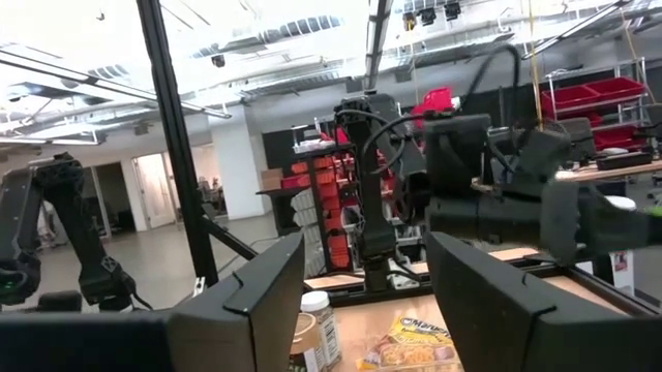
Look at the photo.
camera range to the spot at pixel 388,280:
734 millimeters
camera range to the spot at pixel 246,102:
5281 millimeters
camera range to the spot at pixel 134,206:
5096 millimeters
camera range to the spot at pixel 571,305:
60 millimeters
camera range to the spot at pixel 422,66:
4915 millimeters
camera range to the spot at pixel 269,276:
73 millimeters
